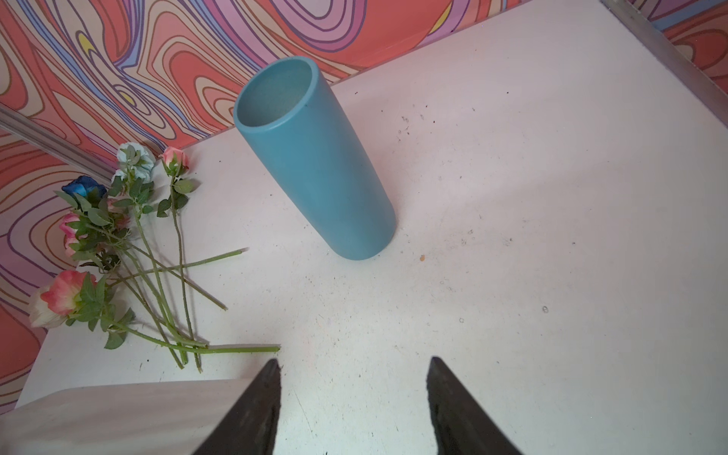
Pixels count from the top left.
Estimate the left/right move needed to align the gripper with the teal cylinder pot @ (x=292, y=122).
left 4 centimeters

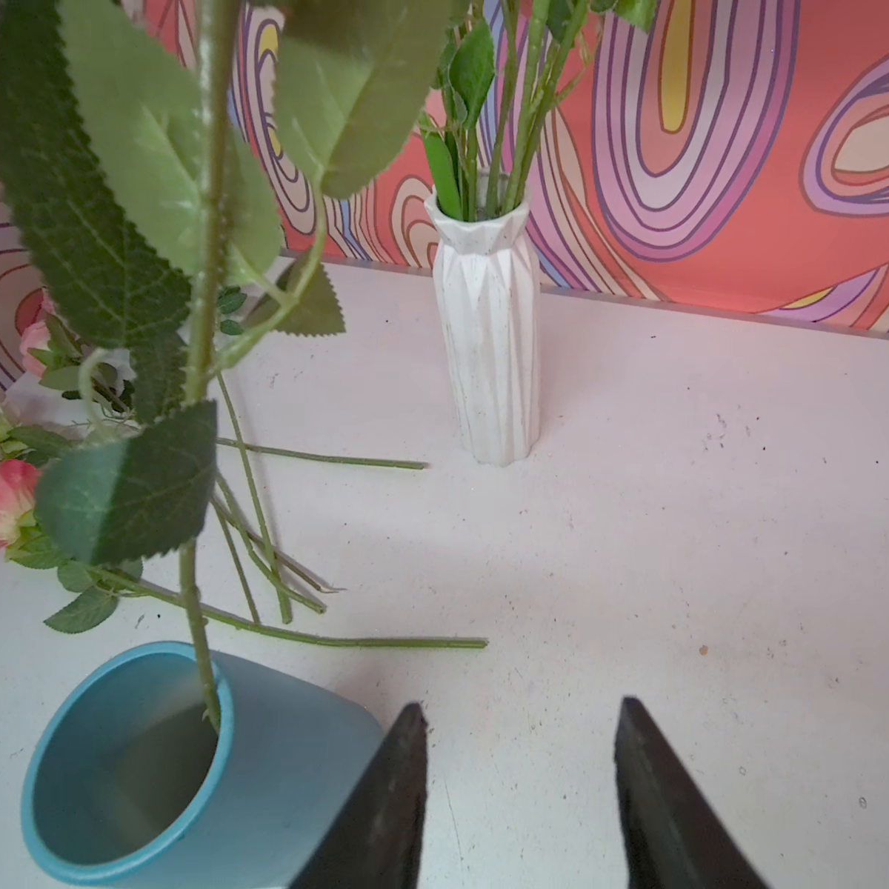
Estimate the left/right move needed to align the gripper with the smooth matte blue vase @ (x=124, y=754).
left 17 centimeters

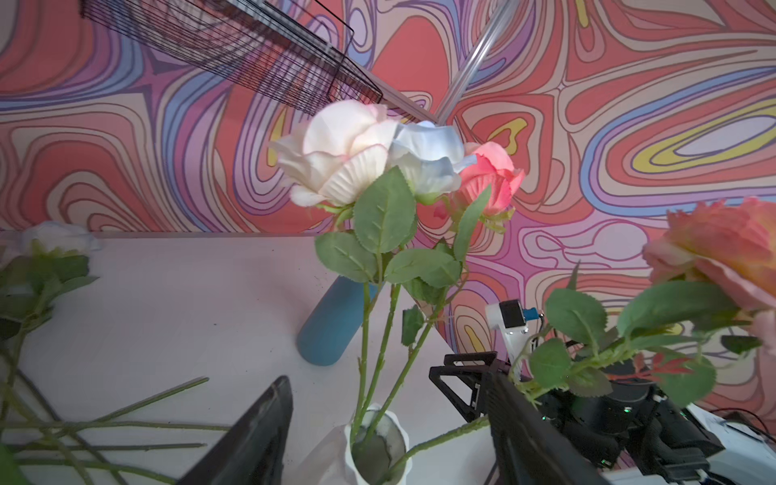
Estimate the left/right move needed to align the gripper with the pink rose @ (x=491, y=172).
right 8 centimeters

